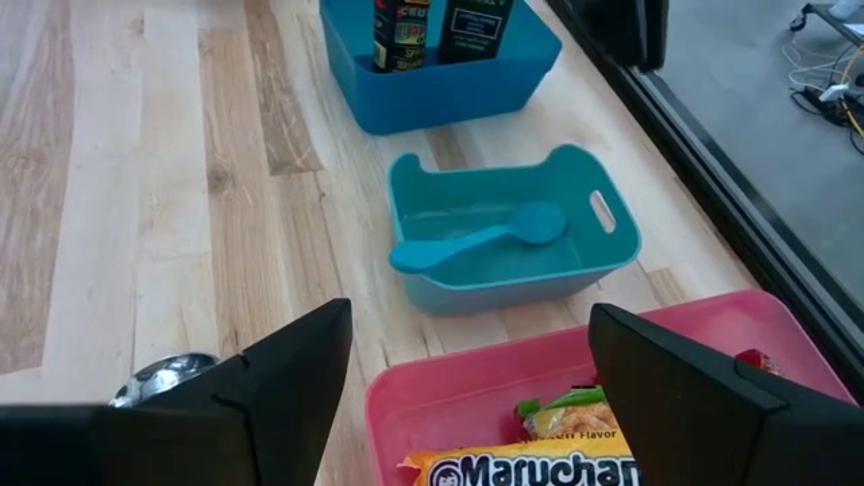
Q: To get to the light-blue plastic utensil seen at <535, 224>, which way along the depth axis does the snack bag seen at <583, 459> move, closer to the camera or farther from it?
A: farther
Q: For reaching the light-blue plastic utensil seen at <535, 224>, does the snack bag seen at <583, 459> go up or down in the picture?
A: up
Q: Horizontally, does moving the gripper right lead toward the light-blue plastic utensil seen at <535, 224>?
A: yes
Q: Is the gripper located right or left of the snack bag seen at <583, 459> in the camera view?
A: left
